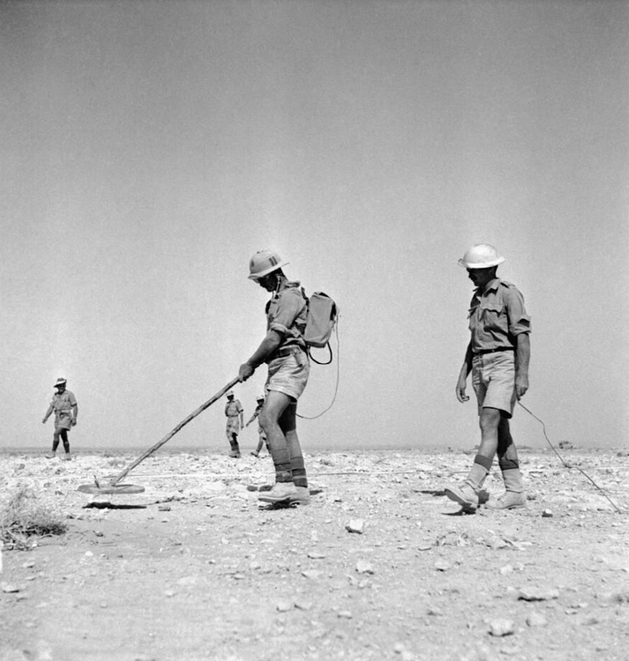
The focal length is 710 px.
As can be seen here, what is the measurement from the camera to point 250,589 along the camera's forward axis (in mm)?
3754

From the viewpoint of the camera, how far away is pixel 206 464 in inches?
566

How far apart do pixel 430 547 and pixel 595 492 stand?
13.8 ft

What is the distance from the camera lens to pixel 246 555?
448 cm

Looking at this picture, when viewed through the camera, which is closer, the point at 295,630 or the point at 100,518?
the point at 295,630

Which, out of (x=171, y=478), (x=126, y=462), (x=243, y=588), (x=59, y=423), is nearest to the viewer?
(x=243, y=588)

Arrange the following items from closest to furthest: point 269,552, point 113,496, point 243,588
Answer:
point 243,588, point 269,552, point 113,496

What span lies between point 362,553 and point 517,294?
3146mm

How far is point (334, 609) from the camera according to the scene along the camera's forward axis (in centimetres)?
342

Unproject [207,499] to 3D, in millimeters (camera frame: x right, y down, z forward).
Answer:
(-1131, 1789, 7523)

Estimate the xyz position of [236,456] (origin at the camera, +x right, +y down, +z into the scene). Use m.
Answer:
(-2.16, 3.52, 19.73)

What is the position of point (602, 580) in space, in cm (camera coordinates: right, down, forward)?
(162, 141, 400)

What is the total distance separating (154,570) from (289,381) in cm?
298

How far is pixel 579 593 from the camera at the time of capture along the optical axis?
3719 mm

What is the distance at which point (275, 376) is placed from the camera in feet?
22.7

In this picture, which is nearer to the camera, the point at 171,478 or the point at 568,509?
the point at 568,509

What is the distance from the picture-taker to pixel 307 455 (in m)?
19.0

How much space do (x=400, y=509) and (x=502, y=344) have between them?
1.79 meters

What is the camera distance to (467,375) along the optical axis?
728cm

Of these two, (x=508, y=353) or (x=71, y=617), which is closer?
(x=71, y=617)

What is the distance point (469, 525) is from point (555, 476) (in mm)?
5275

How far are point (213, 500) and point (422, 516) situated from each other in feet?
7.98

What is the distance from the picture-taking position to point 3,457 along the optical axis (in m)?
24.8
